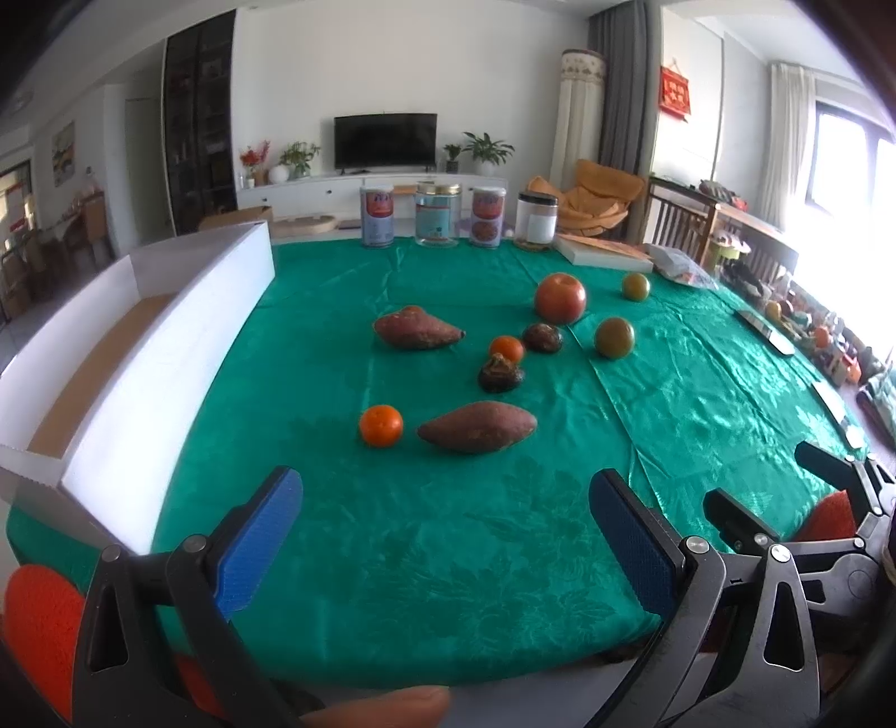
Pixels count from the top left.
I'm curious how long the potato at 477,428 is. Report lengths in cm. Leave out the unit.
8.9

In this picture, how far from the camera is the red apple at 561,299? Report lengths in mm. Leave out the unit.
399

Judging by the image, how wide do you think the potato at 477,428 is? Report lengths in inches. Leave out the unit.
1.5

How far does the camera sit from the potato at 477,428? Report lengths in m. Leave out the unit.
0.245

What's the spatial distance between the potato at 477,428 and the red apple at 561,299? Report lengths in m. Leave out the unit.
0.234

